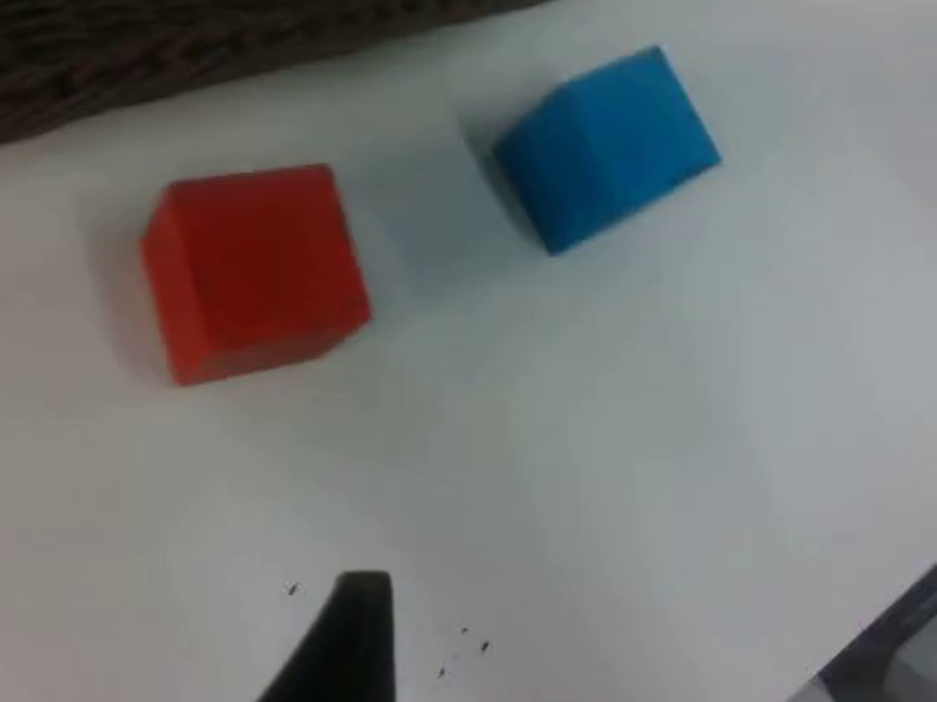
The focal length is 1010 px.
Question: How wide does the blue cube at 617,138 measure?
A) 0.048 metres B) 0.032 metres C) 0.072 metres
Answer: A

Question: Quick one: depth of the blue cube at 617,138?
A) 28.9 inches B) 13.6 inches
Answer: B

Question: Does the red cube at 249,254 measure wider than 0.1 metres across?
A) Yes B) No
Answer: B

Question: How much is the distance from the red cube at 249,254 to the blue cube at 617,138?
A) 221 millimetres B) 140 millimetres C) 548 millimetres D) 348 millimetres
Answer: B

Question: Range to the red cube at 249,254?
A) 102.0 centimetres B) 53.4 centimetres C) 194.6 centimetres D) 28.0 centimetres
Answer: D

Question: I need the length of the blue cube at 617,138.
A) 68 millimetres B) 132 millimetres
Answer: A

